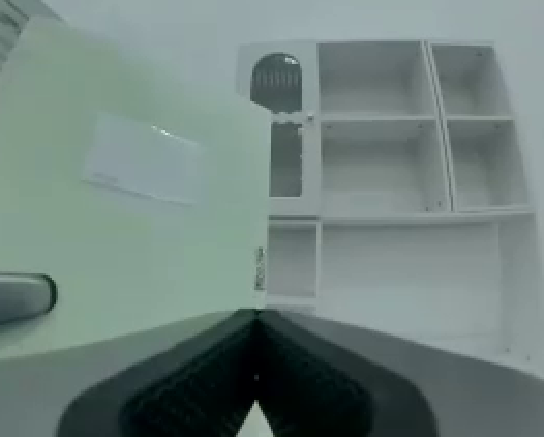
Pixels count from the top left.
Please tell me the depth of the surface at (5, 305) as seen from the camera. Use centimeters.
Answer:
14.0
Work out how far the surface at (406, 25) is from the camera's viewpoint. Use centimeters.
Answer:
125.3
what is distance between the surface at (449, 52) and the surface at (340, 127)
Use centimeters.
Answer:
54.2
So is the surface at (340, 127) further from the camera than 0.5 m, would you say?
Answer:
yes
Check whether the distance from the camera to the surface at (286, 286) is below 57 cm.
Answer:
no
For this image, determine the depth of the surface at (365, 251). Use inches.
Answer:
45.9
